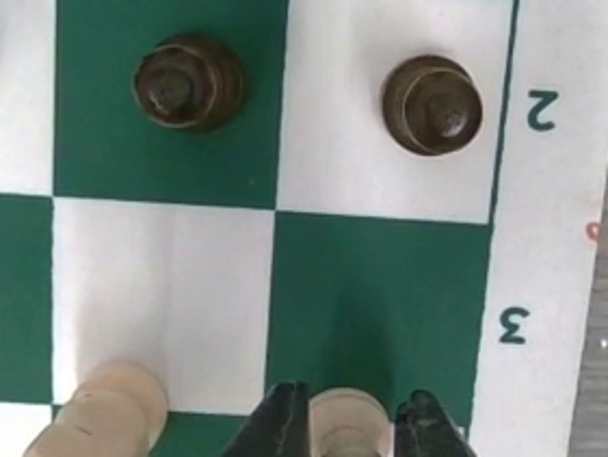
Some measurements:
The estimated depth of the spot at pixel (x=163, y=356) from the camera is 16.3 centimeters.
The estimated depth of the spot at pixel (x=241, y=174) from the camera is 15.8 centimeters.
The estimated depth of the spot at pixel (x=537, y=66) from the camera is 15.3 centimeters.
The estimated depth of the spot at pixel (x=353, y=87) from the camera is 15.5 centimeters.
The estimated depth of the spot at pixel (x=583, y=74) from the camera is 15.3 centimeters.
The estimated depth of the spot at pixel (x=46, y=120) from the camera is 15.7 centimeters.
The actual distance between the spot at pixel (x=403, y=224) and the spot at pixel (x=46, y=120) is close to 6.1 centimeters.
